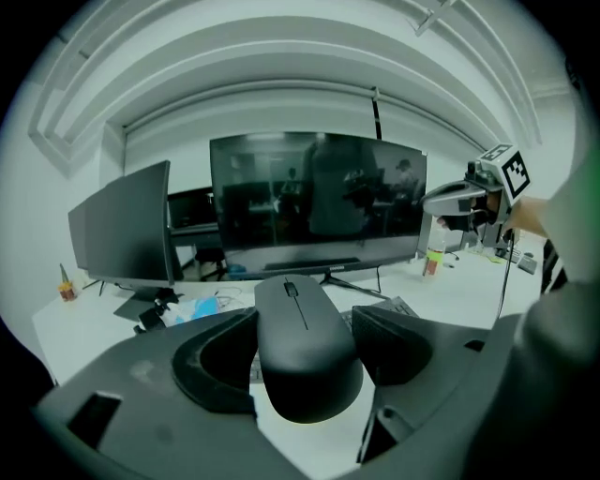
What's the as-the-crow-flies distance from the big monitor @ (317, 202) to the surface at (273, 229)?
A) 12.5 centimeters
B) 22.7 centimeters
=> A)
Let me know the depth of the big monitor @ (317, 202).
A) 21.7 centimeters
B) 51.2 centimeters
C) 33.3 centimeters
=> C)
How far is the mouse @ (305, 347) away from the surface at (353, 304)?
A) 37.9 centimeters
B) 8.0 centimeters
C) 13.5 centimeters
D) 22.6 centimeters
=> A)
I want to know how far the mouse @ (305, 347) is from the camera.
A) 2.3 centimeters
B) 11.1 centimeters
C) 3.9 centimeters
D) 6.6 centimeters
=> D)
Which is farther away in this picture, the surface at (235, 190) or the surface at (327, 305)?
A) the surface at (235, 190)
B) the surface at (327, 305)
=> A)
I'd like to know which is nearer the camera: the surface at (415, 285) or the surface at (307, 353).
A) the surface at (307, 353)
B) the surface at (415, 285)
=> A)
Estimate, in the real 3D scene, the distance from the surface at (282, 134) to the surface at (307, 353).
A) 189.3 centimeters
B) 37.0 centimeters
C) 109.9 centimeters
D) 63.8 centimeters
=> B)
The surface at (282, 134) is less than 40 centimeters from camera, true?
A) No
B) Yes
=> B)
